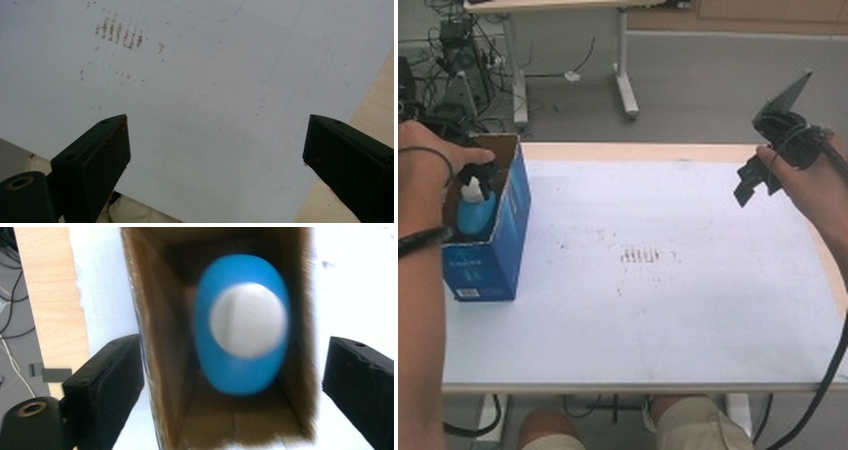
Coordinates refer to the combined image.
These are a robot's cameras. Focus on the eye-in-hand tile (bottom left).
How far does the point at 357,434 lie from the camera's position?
1.026 feet

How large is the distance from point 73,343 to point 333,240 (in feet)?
1.162

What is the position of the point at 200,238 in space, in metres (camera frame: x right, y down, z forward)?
(0.003, -0.096, 0.229)

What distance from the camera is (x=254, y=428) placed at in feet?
0.509

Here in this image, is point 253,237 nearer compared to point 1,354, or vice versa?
point 253,237

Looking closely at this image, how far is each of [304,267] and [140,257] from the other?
3.69 inches

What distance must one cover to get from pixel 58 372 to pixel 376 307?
0.424 metres

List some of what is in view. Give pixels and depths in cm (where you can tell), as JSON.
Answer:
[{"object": "open cardboard box", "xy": [154, 337], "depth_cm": 14.6}, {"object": "white cap", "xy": [244, 325]}]

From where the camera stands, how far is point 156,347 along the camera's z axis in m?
0.147

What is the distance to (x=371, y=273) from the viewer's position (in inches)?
10.81

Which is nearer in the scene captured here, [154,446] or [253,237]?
[253,237]

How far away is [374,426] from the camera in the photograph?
0.072 meters

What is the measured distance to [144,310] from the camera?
13.6 cm

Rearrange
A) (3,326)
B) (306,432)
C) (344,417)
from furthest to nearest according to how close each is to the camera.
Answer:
(3,326), (344,417), (306,432)

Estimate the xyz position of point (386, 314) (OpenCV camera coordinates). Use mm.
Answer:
(232, -29, 281)

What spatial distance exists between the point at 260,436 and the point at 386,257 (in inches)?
10.67

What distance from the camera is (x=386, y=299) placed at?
27.8 centimetres

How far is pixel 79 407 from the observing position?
6.9 centimetres
